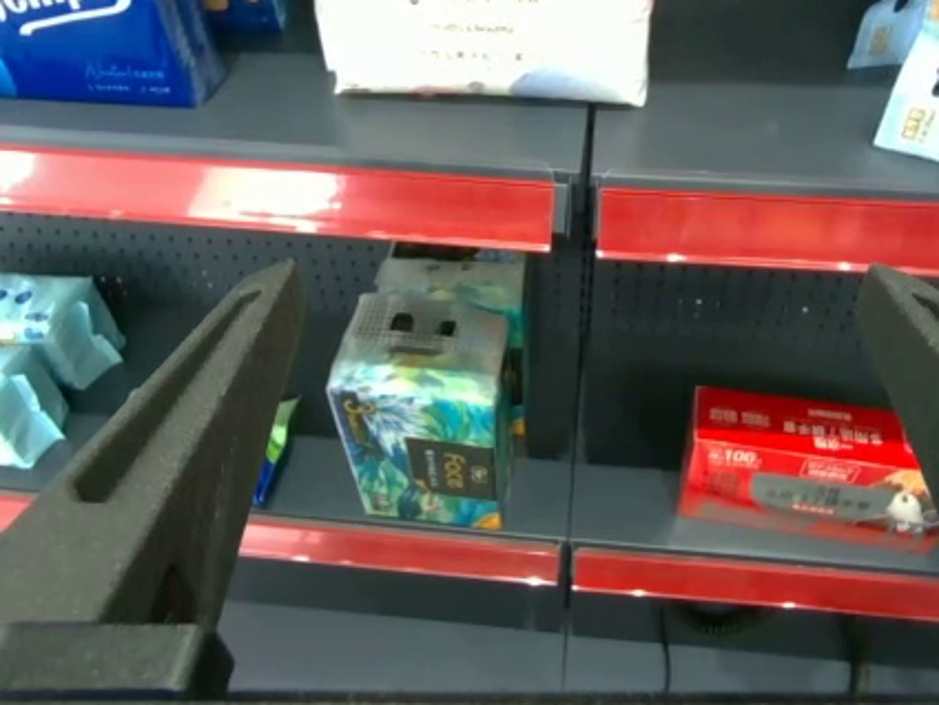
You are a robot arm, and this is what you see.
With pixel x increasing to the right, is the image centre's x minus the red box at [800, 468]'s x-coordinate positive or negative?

negative

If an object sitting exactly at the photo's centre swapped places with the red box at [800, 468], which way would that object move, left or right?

right

